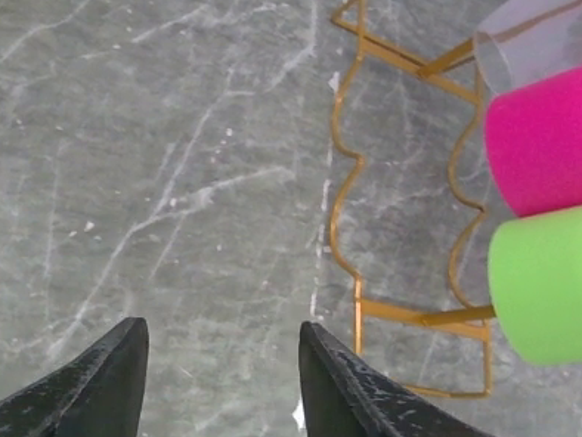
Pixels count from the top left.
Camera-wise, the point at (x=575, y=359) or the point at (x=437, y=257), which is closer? the point at (x=575, y=359)
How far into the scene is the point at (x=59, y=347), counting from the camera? ~35.1 cm
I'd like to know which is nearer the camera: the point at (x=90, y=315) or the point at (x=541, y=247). the point at (x=541, y=247)
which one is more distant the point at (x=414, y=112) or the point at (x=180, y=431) the point at (x=414, y=112)
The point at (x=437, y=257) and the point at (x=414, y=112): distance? ~15.0 cm
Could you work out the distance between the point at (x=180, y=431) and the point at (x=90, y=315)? ~10.1 cm
